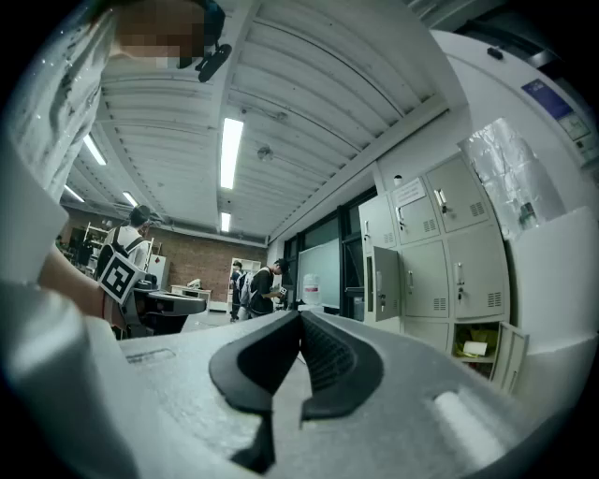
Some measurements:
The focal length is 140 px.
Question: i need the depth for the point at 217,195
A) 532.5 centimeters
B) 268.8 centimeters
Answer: B

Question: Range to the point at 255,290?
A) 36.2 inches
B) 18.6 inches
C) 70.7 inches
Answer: C

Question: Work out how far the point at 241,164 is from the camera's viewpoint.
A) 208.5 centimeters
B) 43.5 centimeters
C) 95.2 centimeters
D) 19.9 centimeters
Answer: A

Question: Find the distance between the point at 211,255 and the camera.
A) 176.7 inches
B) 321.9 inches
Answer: A

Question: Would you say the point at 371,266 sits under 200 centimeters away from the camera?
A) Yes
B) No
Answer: A

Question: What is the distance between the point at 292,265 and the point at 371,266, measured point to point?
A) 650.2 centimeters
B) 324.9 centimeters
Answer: B

